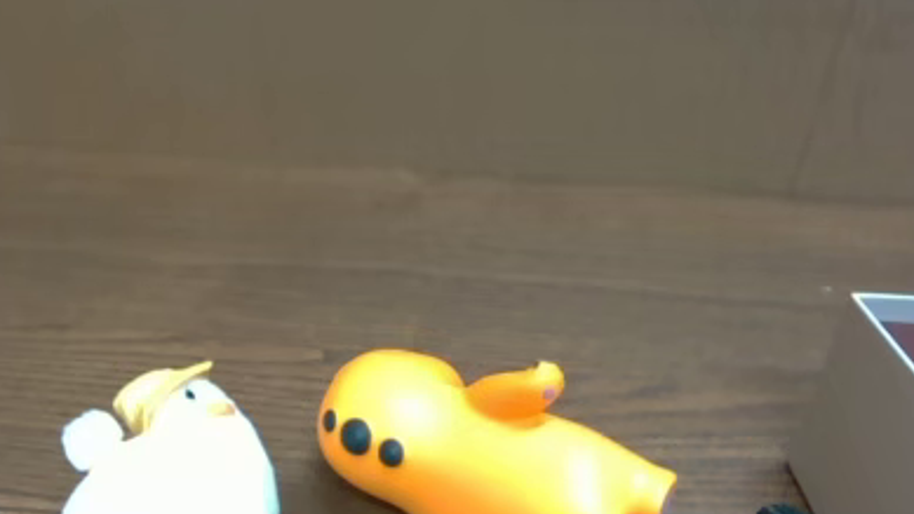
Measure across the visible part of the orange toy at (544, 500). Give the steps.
Physical size ≈ 11.4 cm
Opposite edges: (348, 483), (662, 511)
Size in the image = √((662 − 348)² + (511 − 483)²) = 315 px
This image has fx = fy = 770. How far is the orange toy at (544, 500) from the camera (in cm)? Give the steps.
Depth = focal length × physical size ÷ size in the image = 770 × 11.4 ÷ 315 = 27.9 cm
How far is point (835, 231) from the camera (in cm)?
54.1
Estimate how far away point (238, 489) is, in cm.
25.7
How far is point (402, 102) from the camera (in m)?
0.600
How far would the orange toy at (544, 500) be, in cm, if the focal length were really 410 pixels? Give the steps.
Depth = focal length × physical size ÷ size in the image = 410 × 11.4 ÷ 315 = 14.8 cm
